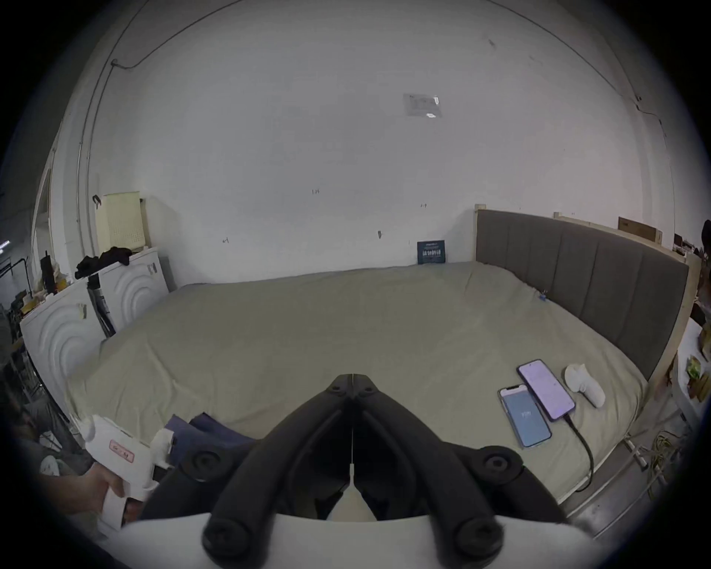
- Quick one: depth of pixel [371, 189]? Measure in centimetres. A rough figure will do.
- Maybe 110 centimeters.
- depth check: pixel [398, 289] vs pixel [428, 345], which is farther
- Pixel [398, 289], it's more distant.
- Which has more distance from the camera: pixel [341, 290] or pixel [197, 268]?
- Pixel [197, 268], I'd say.
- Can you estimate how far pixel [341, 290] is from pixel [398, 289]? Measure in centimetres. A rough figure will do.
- That's roughly 24 centimeters.
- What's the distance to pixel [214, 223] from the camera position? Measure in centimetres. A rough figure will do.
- 115 centimeters from the camera.
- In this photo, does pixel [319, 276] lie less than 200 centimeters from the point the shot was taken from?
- yes
